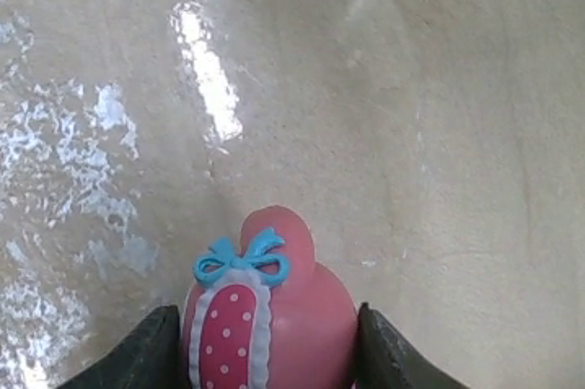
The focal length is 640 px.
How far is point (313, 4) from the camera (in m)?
0.18
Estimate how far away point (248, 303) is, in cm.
12.1
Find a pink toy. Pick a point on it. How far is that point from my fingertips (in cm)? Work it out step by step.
Where the fingertips would meet: at (269, 323), depth: about 14.9 cm
Pink toy: at (268, 318), depth: about 12.1 cm
Ahead = object depth - fingertip depth = 12.1 - 14.9 = -2.8 cm
Right of the fingertips: about 0.0 cm
Down from the fingertips: about -0.4 cm
Straight-line distance = sqrt(ahead^2 + right^2 + down^2) = sqrt((-2.8)^2 + 0.0^2 + (-0.4)^2) = 2.8 cm
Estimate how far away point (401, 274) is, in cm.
18.5
